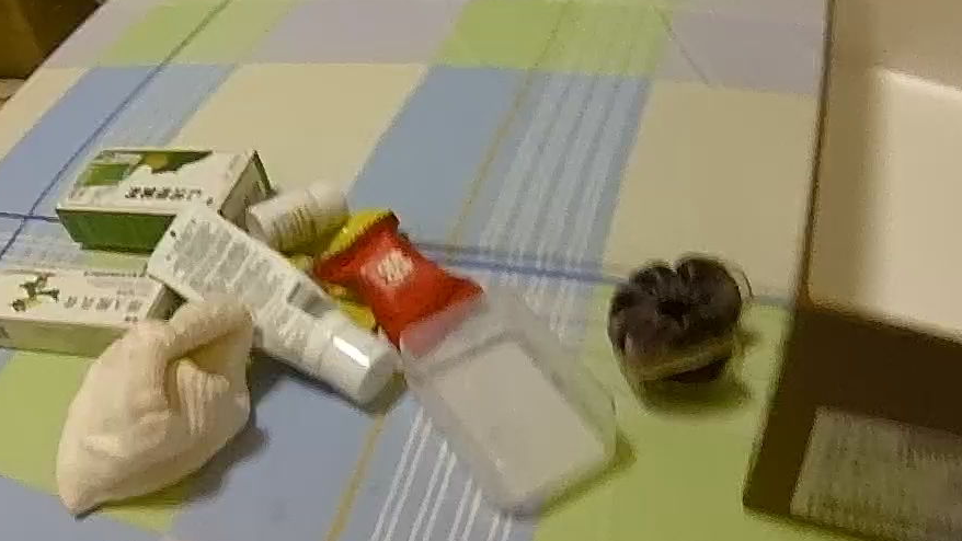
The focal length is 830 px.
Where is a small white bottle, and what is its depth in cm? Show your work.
Position in the image: (290, 222)
Opposite edges: (253, 235), (346, 202)
Size in pixels = √((346 − 253)² + (235 − 202)²) = 99 px
Real size ≈ 5.1 cm
Depth = focal length × real size / size in pixels = 830 × 5.1 / 99 = 42.8 cm
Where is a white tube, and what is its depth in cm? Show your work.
Position in the image: (205, 257)
Opposite edges: (257, 335), (300, 271)
Size in pixels = √((300 − 257)² + (335 − 271)²) = 77 px
Real size ≈ 3.5 cm
Depth = focal length × real size / size in pixels = 830 × 3.5 / 77 = 37.7 cm
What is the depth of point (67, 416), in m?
0.384
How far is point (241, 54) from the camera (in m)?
0.579
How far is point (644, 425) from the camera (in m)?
0.329
